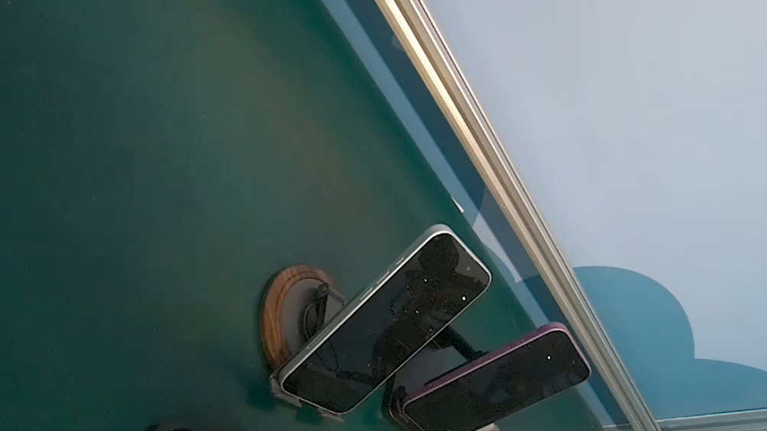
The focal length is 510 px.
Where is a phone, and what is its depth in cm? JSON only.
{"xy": [436, 279], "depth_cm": 31.5}
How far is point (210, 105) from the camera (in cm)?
34.2
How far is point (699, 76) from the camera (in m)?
0.465
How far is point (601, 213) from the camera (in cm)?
59.6
